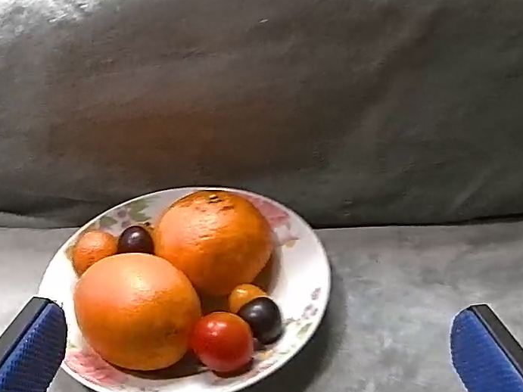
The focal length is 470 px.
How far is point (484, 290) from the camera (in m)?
0.27
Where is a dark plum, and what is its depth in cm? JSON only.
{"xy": [261, 318], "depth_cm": 23.8}
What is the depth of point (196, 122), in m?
0.30
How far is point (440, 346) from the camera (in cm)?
24.3
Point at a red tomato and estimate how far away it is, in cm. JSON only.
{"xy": [222, 339], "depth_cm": 21.2}
